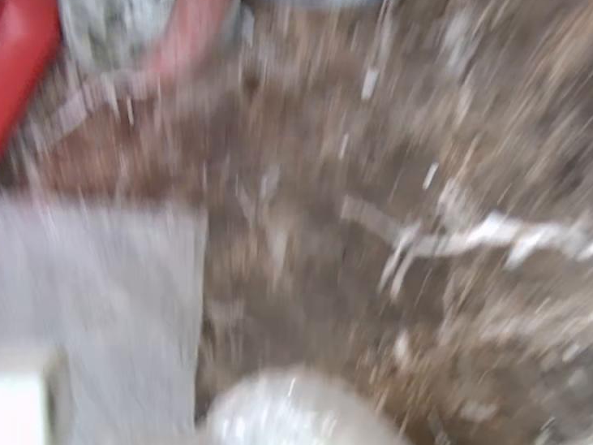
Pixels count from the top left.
Input: How far back from the lens is the spot at [308, 79]?
Output: About 30.4 centimeters.
Input: depth from camera for the spot at [463, 272]
Output: About 22.9 centimeters.
Input: Tell me the distance from the viewpoint to the spot at [59, 148].
Output: About 49.3 centimeters.
